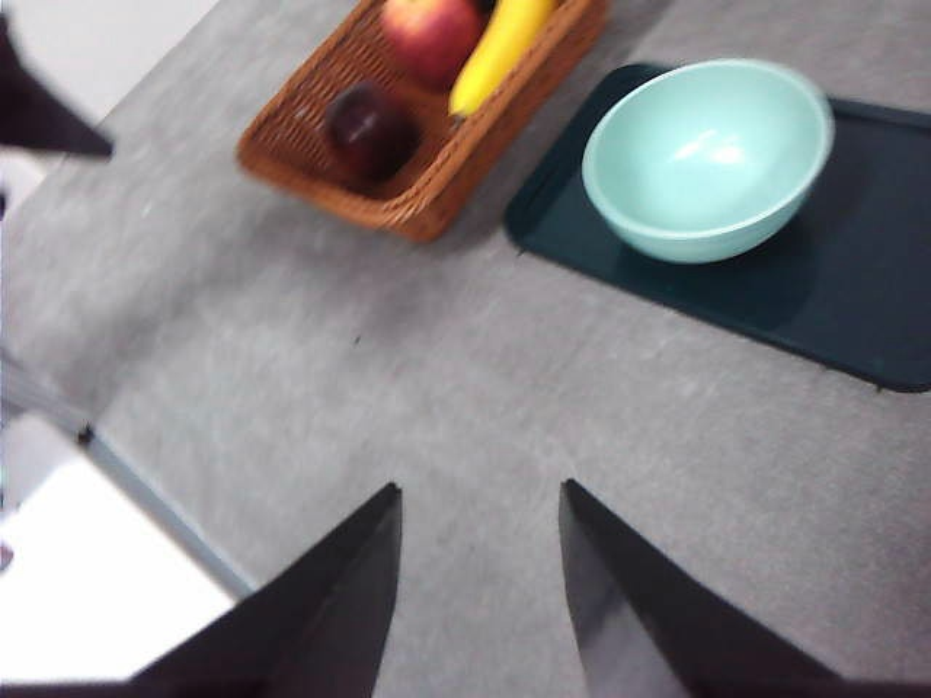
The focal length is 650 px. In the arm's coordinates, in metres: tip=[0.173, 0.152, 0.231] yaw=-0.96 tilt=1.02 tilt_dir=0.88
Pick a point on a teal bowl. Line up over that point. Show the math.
Teal bowl: at (709, 156)
Spot straight below the gripper: (665, 670)
Offset right in the image ≈ 0.072 m
Offset up in the image ≈ 0.273 m
Image right, in the arm's axes = (cos(yaw), sin(yaw)) = (cos(-0.96), sin(-0.96)) = (0.574, -0.819)
Image up, in the arm's axes = (-sin(yaw), cos(yaw)) = (0.819, 0.574)
Move = offset right × image right + offset up × image up = 0.072 × (0.574, -0.819) + 0.273 × (0.819, 0.574) = (0.265, 0.098) m
New position = tip + move = (0.173, 0.152) + (0.265, 0.098) = (0.438, 0.250) m
Length of the move = √(0.265² + 0.098²) = 0.283 m
Lined up before moving (within 0.02 m)? 0.283 ≥ 0.02, so no
